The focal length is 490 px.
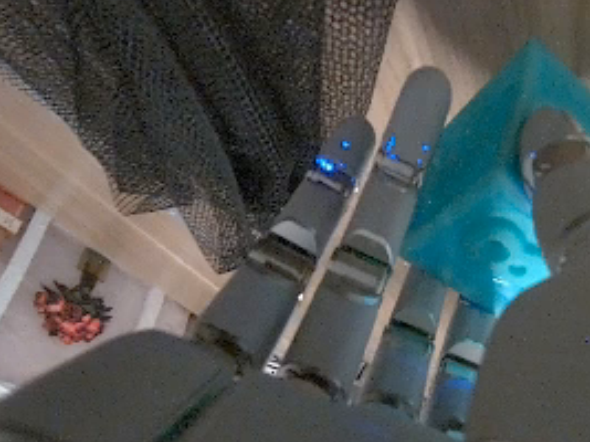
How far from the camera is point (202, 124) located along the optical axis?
0.273 metres

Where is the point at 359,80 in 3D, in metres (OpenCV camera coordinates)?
(0.030, -0.055, 0.220)

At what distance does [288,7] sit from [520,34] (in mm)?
91

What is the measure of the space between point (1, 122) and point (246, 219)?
0.901ft

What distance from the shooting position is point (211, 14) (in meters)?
0.222

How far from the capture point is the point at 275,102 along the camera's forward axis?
0.853ft

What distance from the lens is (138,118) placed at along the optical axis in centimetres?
29.1

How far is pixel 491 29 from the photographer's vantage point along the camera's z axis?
0.178 meters

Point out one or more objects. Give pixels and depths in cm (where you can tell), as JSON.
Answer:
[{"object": "block", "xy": [476, 160]}, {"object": "netting", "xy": [135, 29], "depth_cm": 24.0}]

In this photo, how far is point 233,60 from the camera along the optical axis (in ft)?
0.760

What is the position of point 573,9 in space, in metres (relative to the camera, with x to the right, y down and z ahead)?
(0.093, -0.065, 0.156)

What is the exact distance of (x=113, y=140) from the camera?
1.106ft

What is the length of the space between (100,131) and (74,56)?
47mm

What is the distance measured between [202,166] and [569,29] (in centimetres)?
19.6

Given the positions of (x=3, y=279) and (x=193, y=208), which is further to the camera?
(x=3, y=279)

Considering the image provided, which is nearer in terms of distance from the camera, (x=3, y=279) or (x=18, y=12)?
(x=18, y=12)

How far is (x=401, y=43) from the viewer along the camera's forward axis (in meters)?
0.204
